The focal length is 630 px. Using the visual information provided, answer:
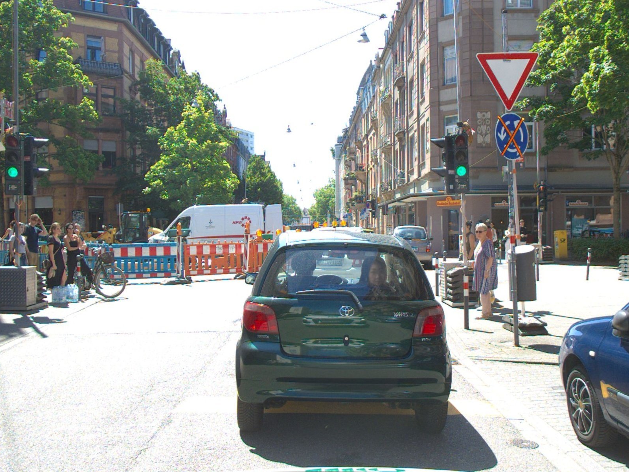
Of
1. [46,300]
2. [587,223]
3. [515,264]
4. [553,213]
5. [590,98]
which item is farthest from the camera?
[587,223]

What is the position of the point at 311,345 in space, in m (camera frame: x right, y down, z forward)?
(-0.02, 0.72, 4.39)

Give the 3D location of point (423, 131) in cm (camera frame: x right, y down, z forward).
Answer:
(655, -594, 3796)

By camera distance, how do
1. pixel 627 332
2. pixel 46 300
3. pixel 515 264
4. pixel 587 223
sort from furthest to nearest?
pixel 587 223, pixel 515 264, pixel 46 300, pixel 627 332

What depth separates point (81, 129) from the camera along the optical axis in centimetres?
4327

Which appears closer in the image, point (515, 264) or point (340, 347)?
point (340, 347)

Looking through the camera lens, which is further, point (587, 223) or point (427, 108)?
point (587, 223)

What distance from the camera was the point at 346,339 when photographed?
4.40 m

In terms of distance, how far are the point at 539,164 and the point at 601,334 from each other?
30.2 meters

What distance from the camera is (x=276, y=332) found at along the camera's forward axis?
4.54 m

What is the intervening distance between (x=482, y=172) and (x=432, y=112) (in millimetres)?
4280

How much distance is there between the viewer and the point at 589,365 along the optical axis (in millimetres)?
4500

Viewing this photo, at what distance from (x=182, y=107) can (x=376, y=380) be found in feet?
137

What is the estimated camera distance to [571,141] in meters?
33.0

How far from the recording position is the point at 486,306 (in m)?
11.3

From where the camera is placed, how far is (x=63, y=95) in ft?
145

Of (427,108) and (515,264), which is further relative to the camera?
(427,108)

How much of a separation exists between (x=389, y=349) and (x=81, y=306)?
403 inches

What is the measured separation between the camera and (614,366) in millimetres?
4194

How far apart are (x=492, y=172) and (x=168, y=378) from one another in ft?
94.4

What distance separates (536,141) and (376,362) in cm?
3114

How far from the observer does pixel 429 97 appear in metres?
34.6

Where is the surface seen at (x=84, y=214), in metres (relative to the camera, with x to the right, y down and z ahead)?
(-16.12, -1.42, 44.63)
